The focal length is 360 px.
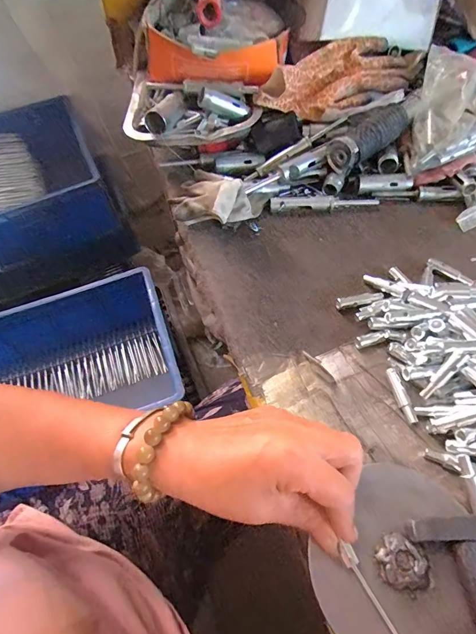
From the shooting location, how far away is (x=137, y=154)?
1147mm

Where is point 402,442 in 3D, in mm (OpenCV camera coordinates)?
(139, 107, 301)

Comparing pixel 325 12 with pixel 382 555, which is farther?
pixel 325 12

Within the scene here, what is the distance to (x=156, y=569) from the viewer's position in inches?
15.60

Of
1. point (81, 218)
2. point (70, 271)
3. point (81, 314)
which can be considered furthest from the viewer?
point (70, 271)

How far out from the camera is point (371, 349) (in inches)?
13.84

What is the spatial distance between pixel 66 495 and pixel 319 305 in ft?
1.290

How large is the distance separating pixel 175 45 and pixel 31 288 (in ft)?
2.257

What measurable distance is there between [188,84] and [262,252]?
0.867 feet

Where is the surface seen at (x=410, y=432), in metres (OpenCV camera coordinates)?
(0.148, 0.100, 0.306)

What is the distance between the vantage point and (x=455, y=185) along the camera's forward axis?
45.4 cm

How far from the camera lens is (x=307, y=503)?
9.48 inches

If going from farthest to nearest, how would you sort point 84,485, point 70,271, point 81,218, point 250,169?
point 70,271
point 81,218
point 250,169
point 84,485

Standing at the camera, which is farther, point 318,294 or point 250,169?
point 250,169

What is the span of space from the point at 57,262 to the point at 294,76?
27.18 inches

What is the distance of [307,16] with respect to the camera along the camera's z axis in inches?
19.81

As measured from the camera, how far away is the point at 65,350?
70.8cm

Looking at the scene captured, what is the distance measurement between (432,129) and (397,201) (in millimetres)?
100

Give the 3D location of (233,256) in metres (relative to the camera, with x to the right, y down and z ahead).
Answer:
(-0.005, -0.071, 0.428)

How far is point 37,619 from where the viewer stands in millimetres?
239

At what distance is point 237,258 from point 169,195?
0.445 feet

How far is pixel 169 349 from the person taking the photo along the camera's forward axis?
56.0 centimetres

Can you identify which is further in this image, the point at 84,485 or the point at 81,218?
the point at 81,218
